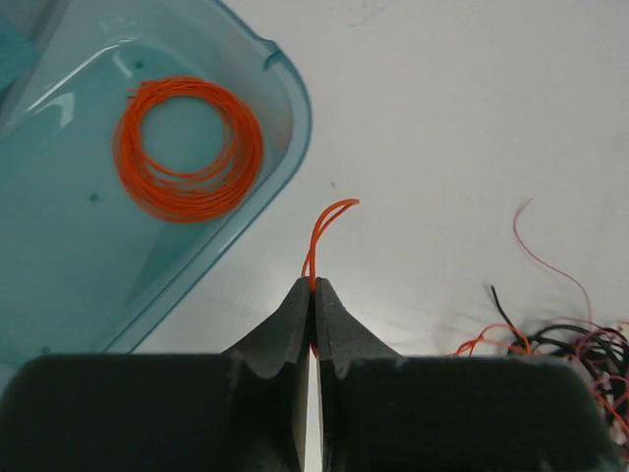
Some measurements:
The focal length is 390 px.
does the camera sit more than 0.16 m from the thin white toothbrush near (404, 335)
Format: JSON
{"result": null}

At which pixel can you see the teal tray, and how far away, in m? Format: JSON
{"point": [79, 265], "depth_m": 0.33}

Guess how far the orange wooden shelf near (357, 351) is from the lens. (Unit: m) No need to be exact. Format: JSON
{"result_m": null}

